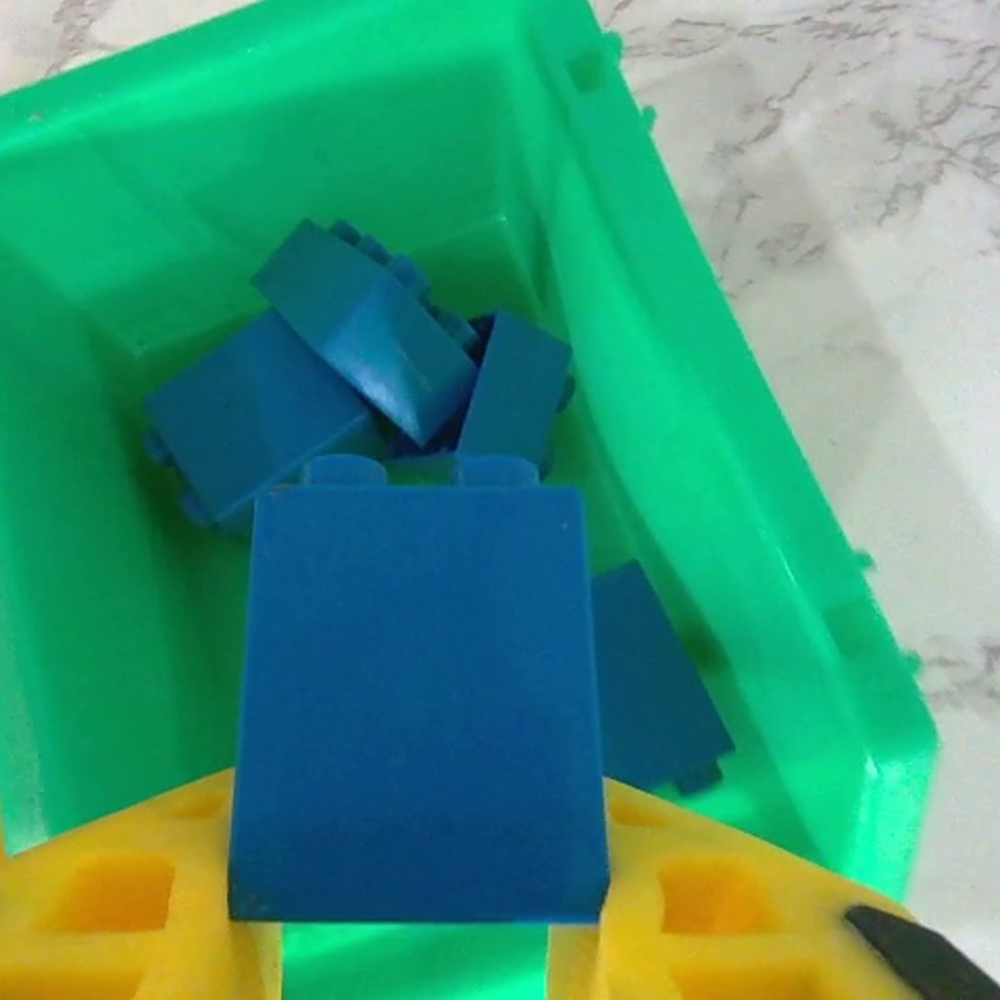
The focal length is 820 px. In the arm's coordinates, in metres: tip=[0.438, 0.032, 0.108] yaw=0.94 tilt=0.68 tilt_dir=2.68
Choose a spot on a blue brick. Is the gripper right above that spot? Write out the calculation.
Blue brick: at (419, 701)
Going straight down, the gripper lands at: (415, 823)
Gap right in the image ≈ 0.004 m
Gap up in the image ≈ 0.014 m
Image right, in the arm's axes = (cos(yaw), sin(yaw)) = (cos(0.94), sin(0.94)) = (0.590, 0.808)
Image up, in the arm's axes = (-sin(yaw), cos(yaw)) = (-0.808, 0.590)
Move = gap right · image right + gap up · image up = 0.004 · (0.590, 0.808) + 0.014 · (-0.808, 0.590) = (-0.009, 0.011) m
Target = tip + move = (0.438, 0.032) + (-0.009, 0.011) = (0.429, 0.043) m
Length of the move = √((-0.009)² + 0.011²) = 0.014 m
Lined up (within 0.02 m)? 0.014 < 0.02, so yes
